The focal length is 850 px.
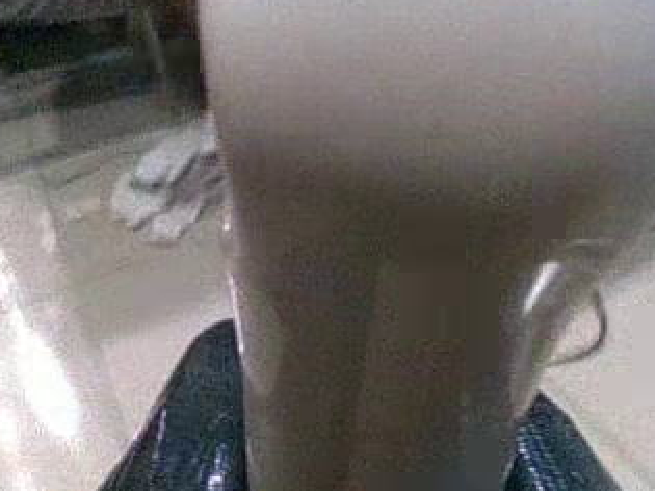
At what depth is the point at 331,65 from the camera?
0.058 m

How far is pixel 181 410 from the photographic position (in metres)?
0.069

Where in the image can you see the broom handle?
(454, 138)

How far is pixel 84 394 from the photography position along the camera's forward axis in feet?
3.770

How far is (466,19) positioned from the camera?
0.058 metres

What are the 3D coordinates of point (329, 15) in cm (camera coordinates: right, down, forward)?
(0.0, -1.5, 5.8)

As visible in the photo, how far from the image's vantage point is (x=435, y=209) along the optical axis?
5.7cm

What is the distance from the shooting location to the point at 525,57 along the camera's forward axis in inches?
2.31

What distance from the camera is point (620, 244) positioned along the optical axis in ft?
0.219

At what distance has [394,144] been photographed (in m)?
0.057

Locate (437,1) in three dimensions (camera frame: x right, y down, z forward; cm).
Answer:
(0.7, -1.6, 5.8)
